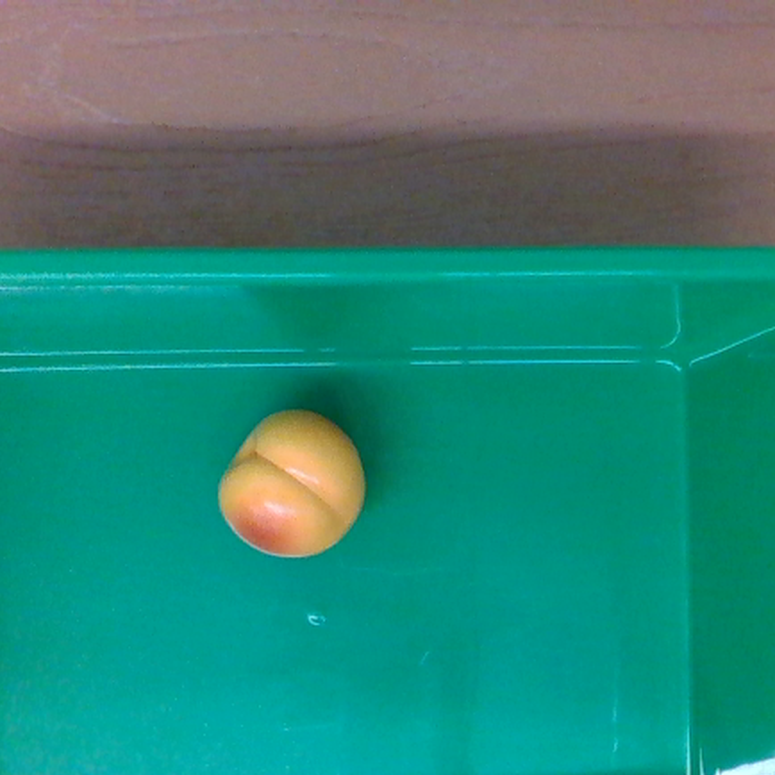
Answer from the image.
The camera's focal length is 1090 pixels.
**In this photo, which way must the small orange-yellow fruit seen at <293, 486> travel vertically to reach the green plastic bin seen at <579, 638>: up or down? Return JSON.**
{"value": "down"}

**In the camera view, which way is the green plastic bin seen at <579, 638> from the small orange-yellow fruit seen at <293, 486>: left or right? Return JSON.**
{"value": "right"}

**Quick check: is the small orange-yellow fruit seen at <293, 486> less than 8 centimeters wide? Return JSON.**
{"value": true}

